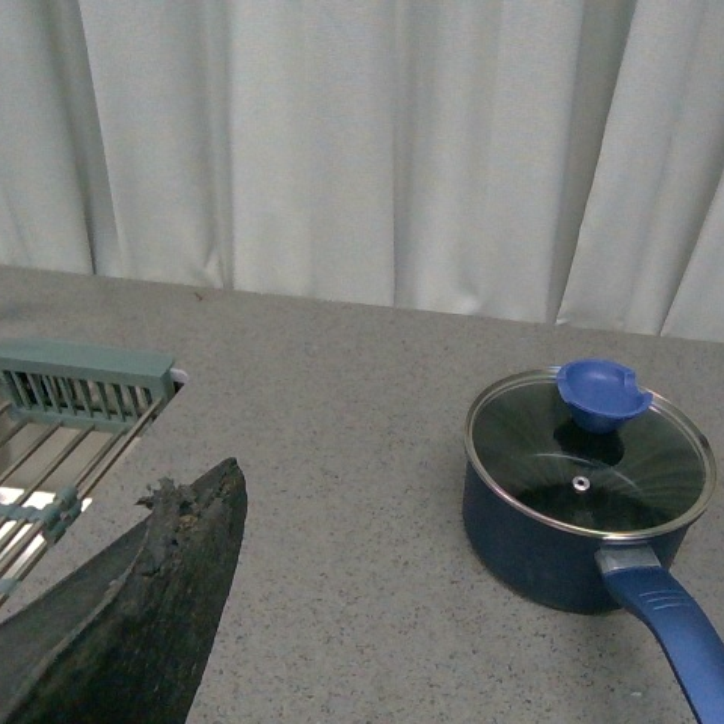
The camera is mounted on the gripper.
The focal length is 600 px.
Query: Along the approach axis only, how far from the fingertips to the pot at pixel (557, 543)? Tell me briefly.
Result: Approx. 6.9 inches.
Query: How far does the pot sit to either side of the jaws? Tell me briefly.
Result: Should be 2.4 inches to the right.
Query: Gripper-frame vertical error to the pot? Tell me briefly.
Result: 7.7 inches down in the tool frame.
